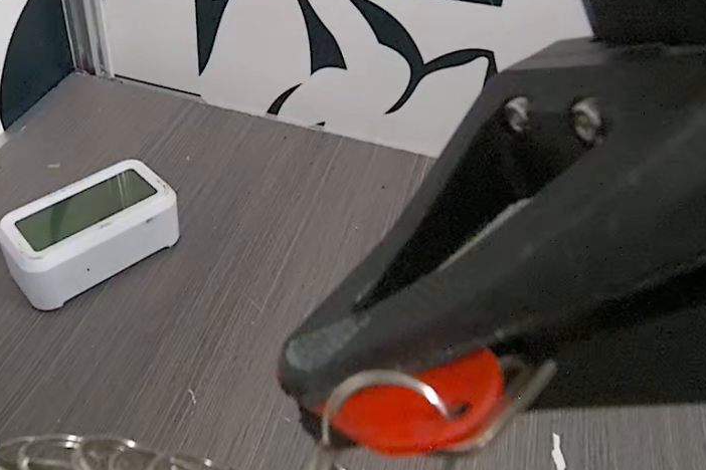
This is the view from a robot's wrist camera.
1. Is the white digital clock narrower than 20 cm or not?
yes
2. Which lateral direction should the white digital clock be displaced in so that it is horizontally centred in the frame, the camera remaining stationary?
right
